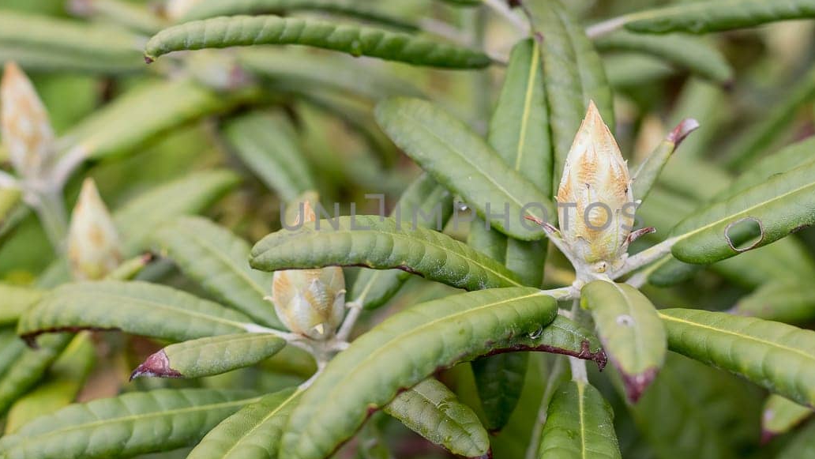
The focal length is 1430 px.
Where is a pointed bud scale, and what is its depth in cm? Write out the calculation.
Pixel: (595, 195)
Edge pixels: (591, 103), (598, 269)
Span in pixels = √((598 − 591)² + (269 − 103)²) = 166 px
Real span ≈ 3.6 cm
Distance from the camera = focal length × real span ÷ span in pixels = 1430 × 3.6 ÷ 166 = 31.0 cm
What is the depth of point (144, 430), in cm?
32.1
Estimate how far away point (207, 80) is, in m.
0.439
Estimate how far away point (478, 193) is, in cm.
33.0
